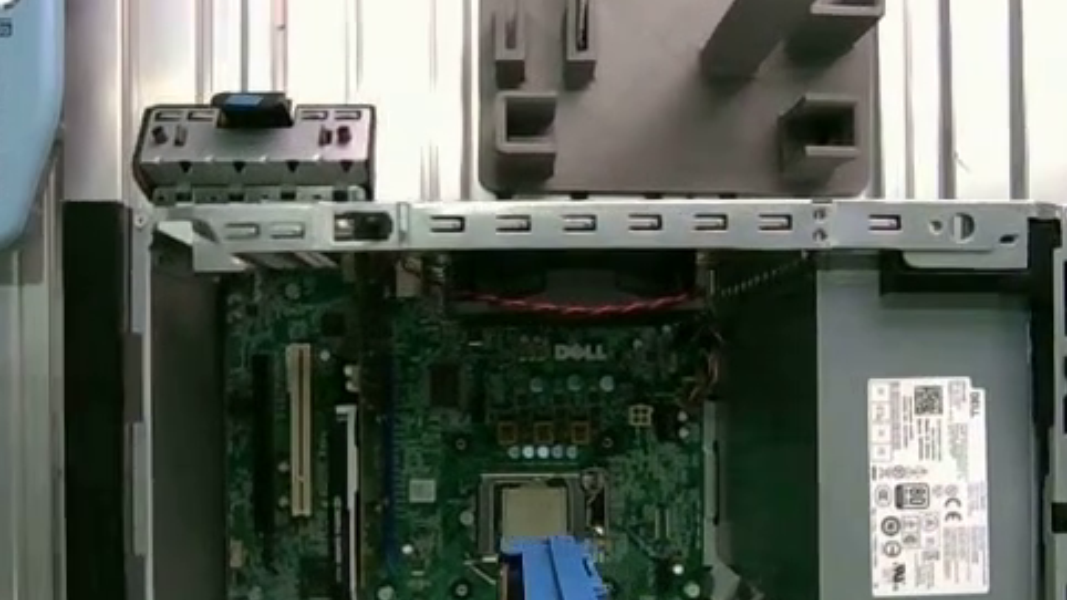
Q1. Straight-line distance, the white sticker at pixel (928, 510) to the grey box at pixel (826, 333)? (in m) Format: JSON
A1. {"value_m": 0.073}

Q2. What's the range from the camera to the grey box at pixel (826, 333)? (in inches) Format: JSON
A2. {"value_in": 12.2}

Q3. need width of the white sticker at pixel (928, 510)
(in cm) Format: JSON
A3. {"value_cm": 4.1}

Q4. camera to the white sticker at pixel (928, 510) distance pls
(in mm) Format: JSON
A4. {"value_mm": 309}

